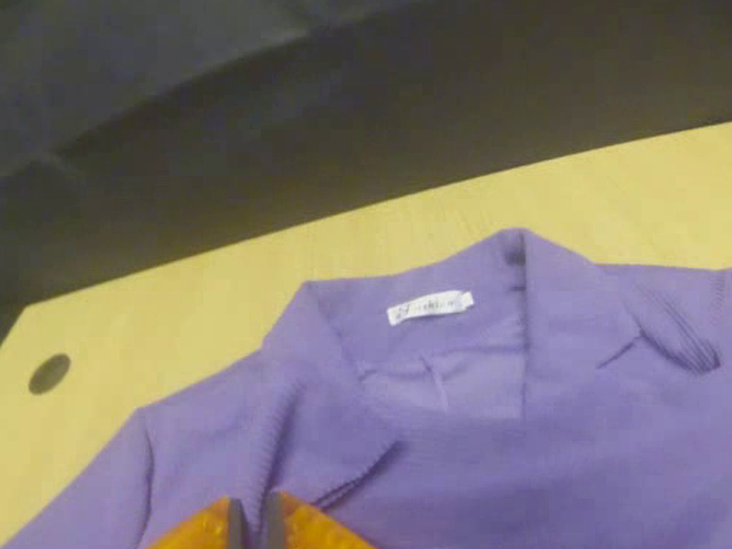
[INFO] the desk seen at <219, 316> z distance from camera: 34 cm
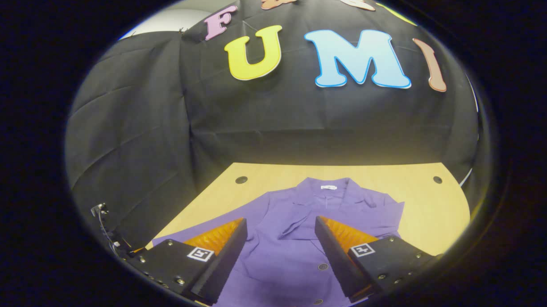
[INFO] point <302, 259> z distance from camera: 21 cm
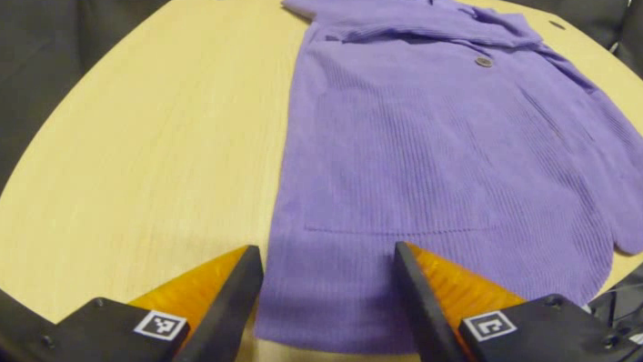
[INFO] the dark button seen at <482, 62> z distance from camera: 30 cm
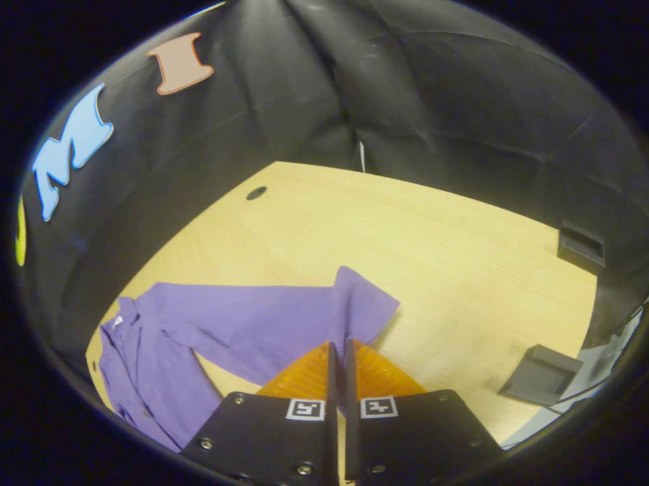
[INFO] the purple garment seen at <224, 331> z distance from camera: 21 cm
